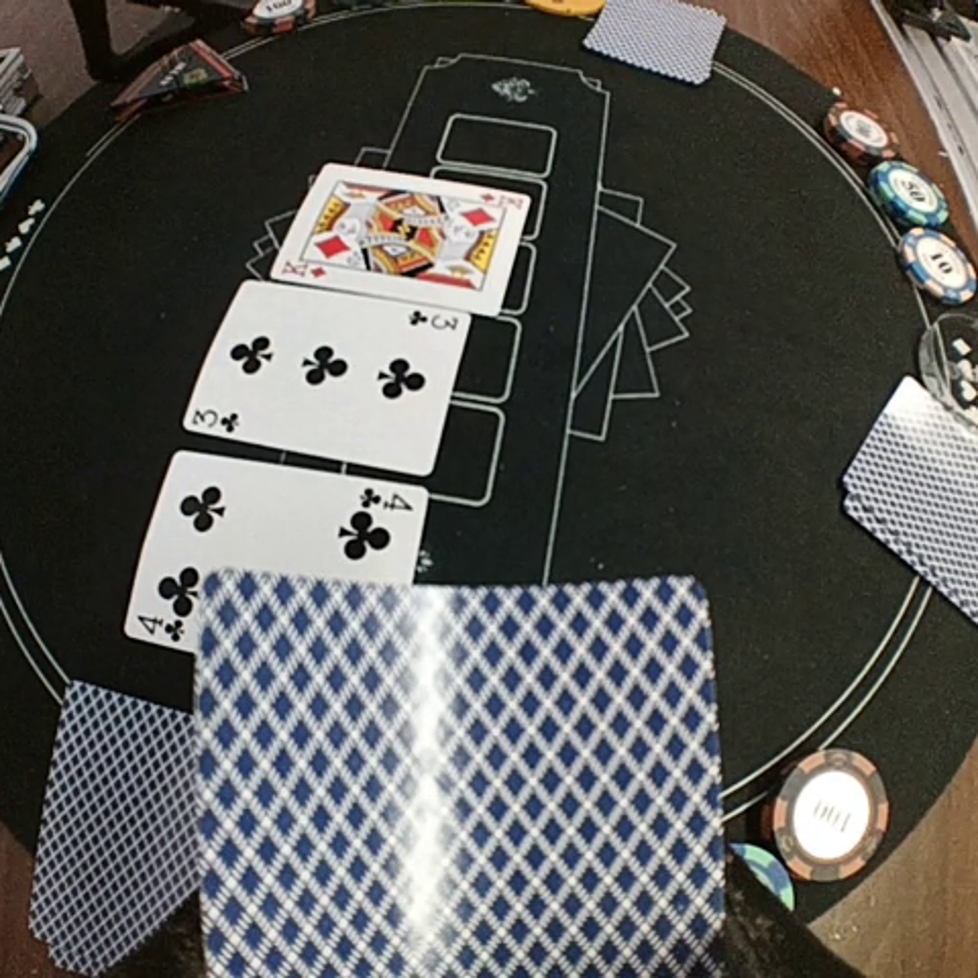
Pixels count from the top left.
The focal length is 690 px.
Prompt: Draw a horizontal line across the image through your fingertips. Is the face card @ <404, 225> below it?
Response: no

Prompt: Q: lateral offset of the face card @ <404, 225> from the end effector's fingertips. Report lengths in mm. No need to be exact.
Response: 31 left

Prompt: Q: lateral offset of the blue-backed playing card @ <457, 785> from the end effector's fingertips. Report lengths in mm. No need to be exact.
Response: 3 left

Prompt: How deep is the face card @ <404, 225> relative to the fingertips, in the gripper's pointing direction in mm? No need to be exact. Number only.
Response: 198

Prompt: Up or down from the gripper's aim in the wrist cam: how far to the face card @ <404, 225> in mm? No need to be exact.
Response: 84 up

